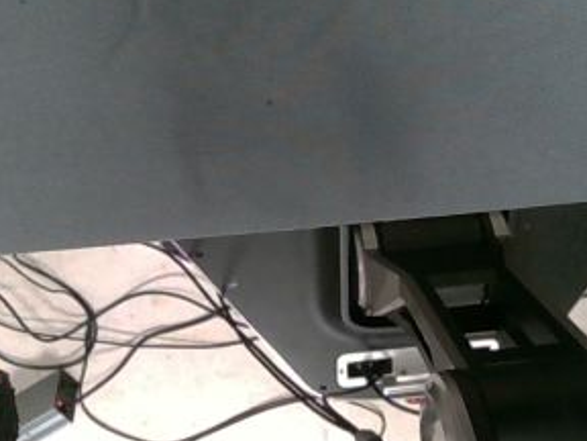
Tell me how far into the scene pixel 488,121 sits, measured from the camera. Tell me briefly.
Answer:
Measured from the camera, pixel 488,121 is 234 mm away.
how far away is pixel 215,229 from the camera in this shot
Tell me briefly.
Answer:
Seen from the camera, pixel 215,229 lies at a depth of 244 mm.
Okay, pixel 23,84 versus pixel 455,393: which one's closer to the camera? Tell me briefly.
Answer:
Of pixel 23,84 and pixel 455,393, the shallower in depth is pixel 23,84.
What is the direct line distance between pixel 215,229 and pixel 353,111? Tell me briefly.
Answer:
The distance from pixel 215,229 to pixel 353,111 is 56 mm.
